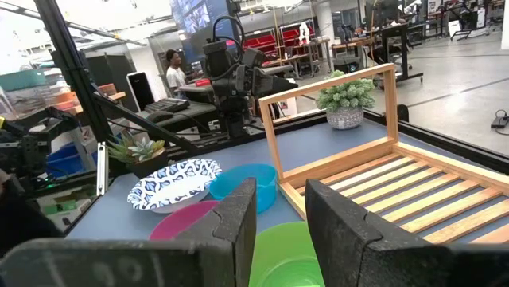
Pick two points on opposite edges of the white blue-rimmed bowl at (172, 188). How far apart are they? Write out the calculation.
Physical span ≈ 18.4 cm
Opposite edges: (132, 204), (220, 168)
Span in the image = √((220 − 132)² + (204 − 168)²) = 95 px
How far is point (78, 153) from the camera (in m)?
1.895
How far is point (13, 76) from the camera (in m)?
1.894
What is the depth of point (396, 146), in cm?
51.1
